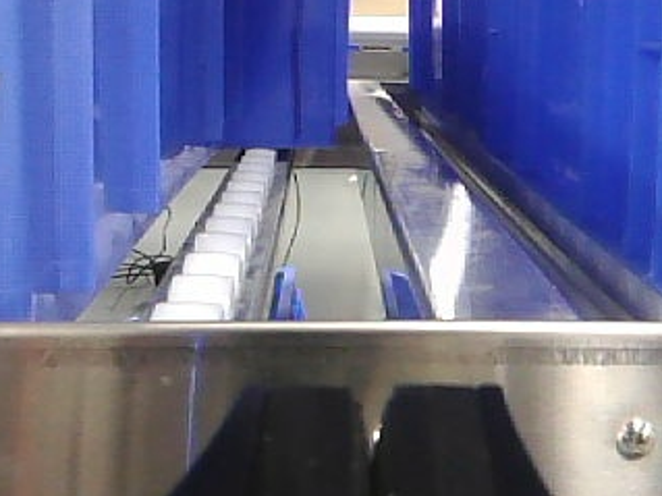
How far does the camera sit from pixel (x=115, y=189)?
14.6 inches.
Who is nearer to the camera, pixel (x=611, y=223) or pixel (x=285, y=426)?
Pixel (x=285, y=426).
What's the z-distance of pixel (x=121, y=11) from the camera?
14.5 inches.
